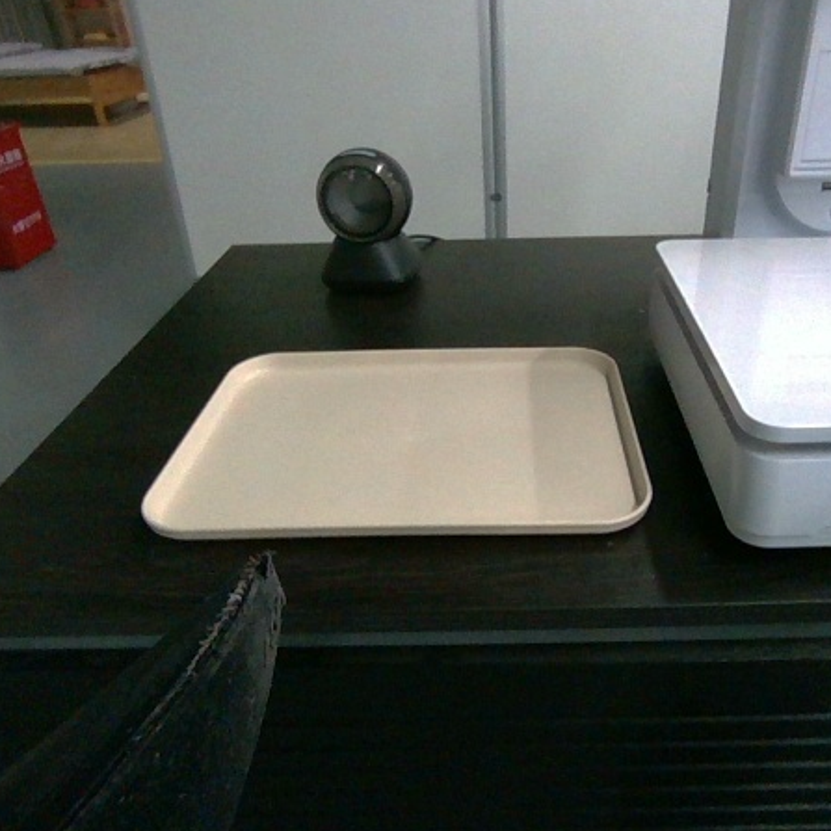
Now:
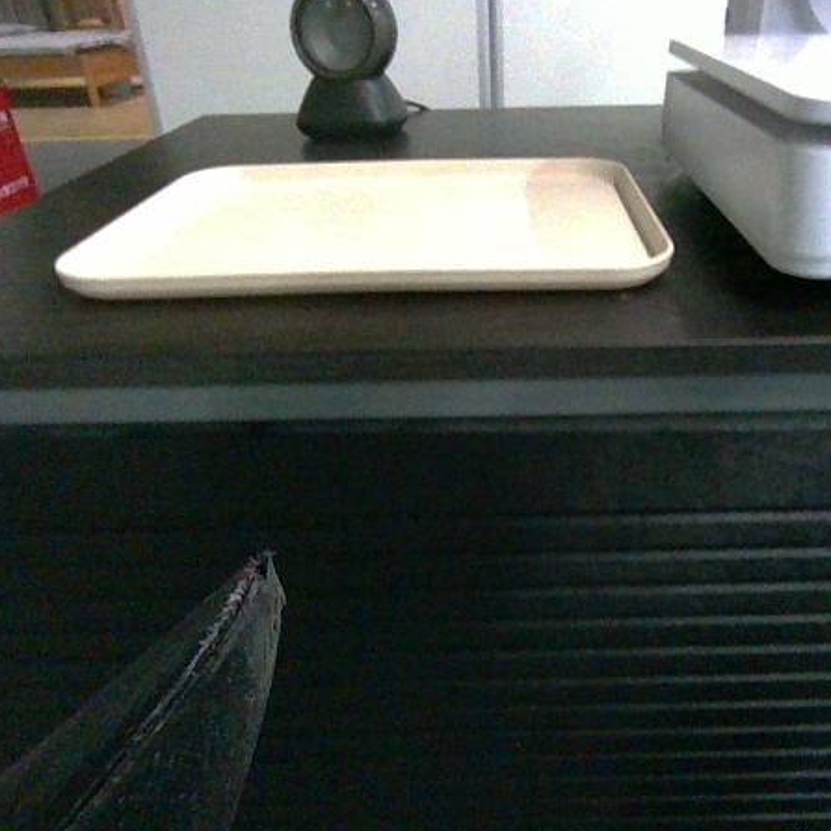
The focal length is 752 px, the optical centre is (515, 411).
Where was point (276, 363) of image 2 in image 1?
[332, 616]
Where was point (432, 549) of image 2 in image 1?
[455, 745]
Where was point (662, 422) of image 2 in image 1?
[641, 659]
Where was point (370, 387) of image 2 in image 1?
[408, 633]
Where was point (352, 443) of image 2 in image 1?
[393, 673]
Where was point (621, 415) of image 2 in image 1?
[608, 652]
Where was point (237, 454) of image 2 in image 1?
[299, 679]
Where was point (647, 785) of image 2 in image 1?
out of view
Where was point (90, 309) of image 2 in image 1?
[174, 548]
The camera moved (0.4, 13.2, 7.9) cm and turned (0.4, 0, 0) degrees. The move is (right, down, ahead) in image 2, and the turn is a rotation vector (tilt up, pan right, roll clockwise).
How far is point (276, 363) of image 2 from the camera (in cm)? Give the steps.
Match in image 1: (332, 616)
Lens distortion: small
Without the rotation = (332, 616) rotated by (-0.4, 0, 0) degrees = (332, 622)
Shift in y = 622 - 363 = 259 px
Pixels from centre = 622 - 411 = 211 px
Depth = (focal length · move down - pixels from centre · move ahead) / shift = (752 · 13.2 - 211 · 7.9) / 259 = (9926.4 - 1666.9) / 259 = 8259.5 / 259 = 31.9 cm
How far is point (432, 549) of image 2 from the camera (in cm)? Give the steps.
Match in image 1: (455, 745)
Lens distortion: small
Without the rotation = (455, 745) rotated by (-0.4, 0, 0) degrees = (455, 751)
Shift in y = 751 - 549 = 202 px
Pixels from centre = 751 - 411 = 340 px
Depth = (focal length · move down - pixels from centre · move ahead) / shift = (752 · 13.2 - 340 · 7.9) / 202 = (9926.4 - 2686) / 202 = 7240.4 / 202 = 35.8 cm
